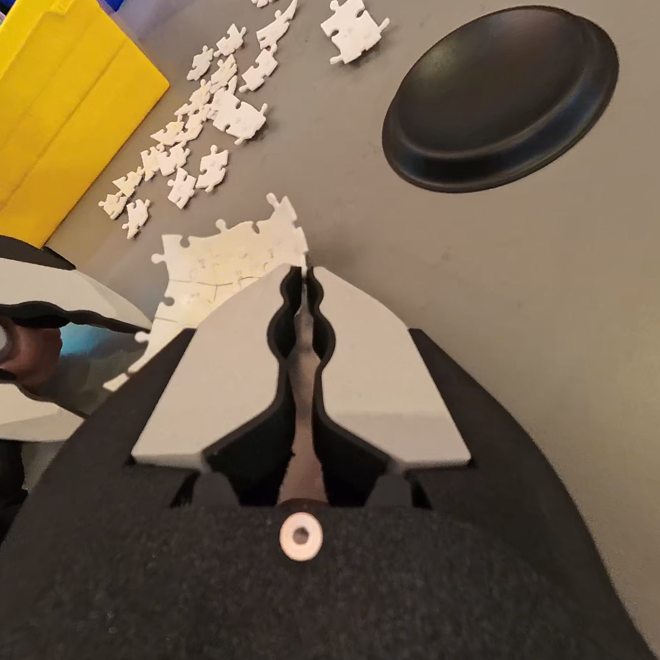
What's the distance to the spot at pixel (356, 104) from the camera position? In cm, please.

18.9 cm.

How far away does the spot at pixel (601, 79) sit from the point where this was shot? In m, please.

0.126 m.

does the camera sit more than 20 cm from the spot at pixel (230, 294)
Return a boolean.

False

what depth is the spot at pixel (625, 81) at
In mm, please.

128 mm.

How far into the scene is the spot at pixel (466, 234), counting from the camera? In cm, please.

14.3 cm.

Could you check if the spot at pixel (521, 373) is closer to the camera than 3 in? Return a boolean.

False

